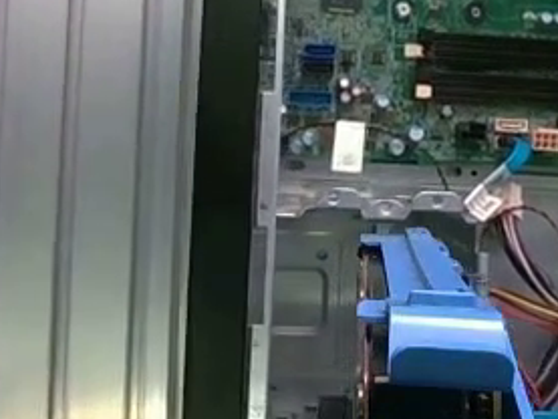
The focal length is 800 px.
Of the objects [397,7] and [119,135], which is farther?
[119,135]

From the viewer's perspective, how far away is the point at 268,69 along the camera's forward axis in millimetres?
262

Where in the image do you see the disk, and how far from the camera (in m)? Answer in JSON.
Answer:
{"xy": [442, 415], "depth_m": 0.119}

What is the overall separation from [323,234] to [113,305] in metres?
0.116

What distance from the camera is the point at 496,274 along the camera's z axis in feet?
1.369

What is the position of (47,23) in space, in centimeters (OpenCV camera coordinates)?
(-12.2, -10.0, 43.1)

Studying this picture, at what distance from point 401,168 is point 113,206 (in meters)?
0.154

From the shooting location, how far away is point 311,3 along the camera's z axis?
40.9 centimetres

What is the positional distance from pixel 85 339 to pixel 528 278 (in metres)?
0.233

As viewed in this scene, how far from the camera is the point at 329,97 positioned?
409mm

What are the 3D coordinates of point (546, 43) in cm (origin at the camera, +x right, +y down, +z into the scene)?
(14.2, -8.8, 40.3)

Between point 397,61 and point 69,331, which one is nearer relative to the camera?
point 397,61

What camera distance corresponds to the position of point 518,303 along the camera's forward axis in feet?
1.207

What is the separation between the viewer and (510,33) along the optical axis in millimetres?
409

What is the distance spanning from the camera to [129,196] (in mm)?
437

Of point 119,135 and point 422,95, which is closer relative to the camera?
point 422,95

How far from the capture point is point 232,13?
0.838 ft

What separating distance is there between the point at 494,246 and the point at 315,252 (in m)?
0.096
